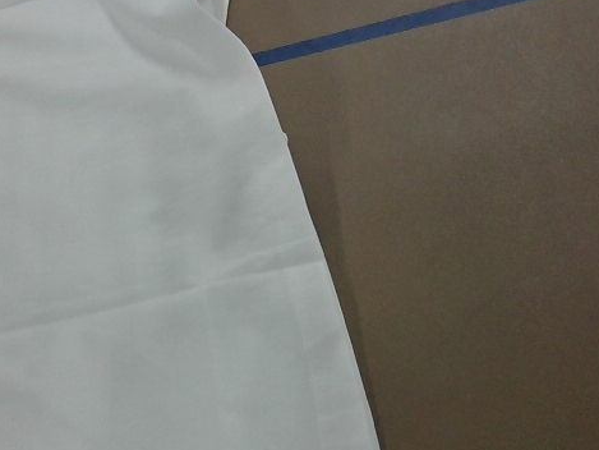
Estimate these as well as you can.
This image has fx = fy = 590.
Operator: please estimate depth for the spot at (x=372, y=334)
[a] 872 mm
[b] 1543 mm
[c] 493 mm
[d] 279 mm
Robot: d
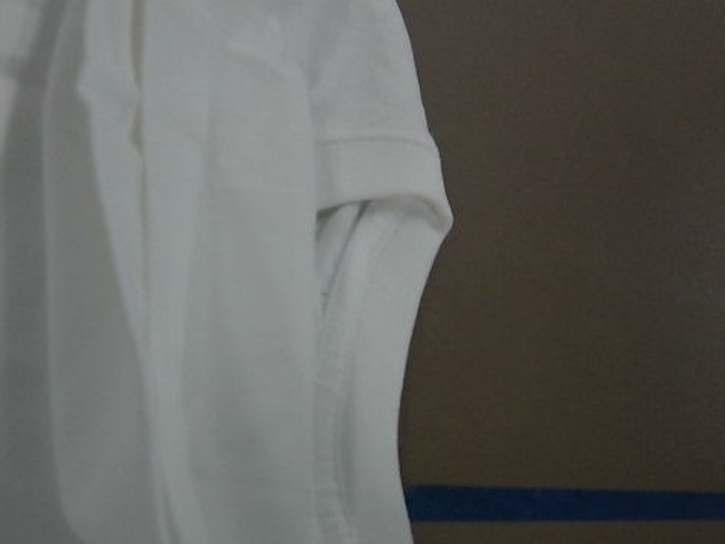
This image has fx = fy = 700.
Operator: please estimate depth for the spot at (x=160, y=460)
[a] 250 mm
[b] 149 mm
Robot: b
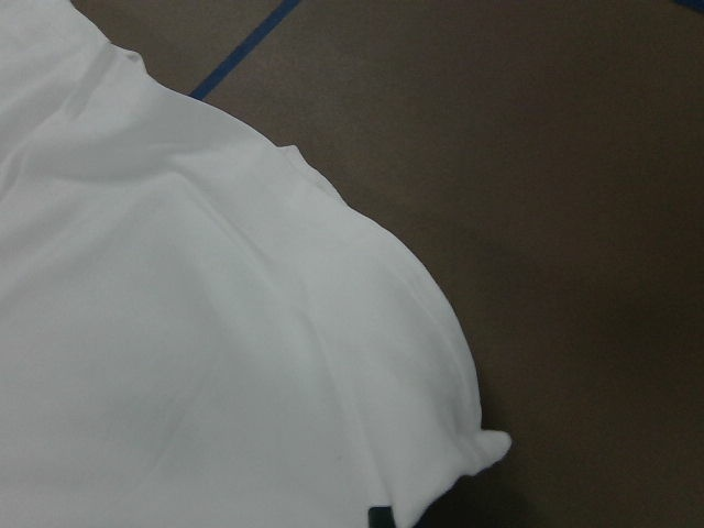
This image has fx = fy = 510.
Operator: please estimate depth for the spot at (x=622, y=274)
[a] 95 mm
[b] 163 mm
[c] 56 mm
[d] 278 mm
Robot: d
